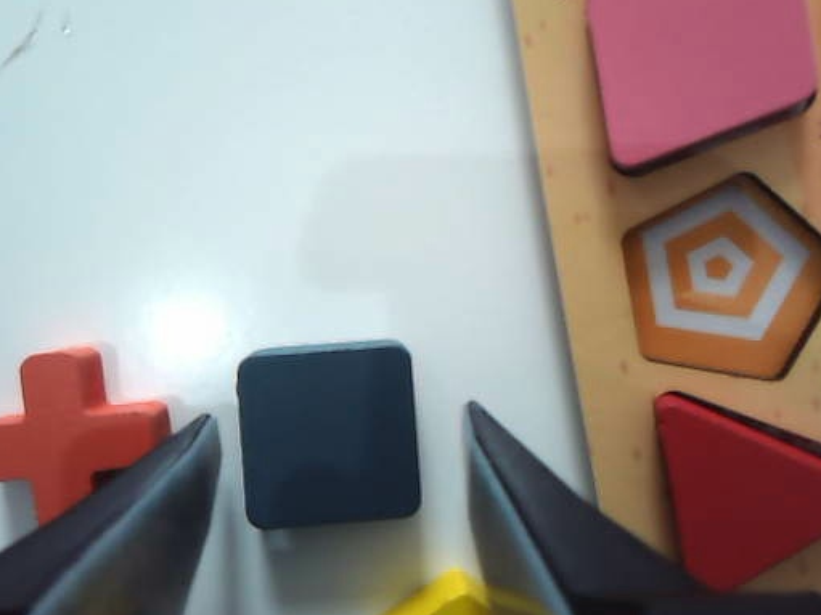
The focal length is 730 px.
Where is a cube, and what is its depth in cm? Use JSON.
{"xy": [328, 434], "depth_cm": 13.4}
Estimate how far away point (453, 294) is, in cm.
14.3
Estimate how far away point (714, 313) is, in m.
0.134
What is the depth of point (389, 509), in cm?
13.4
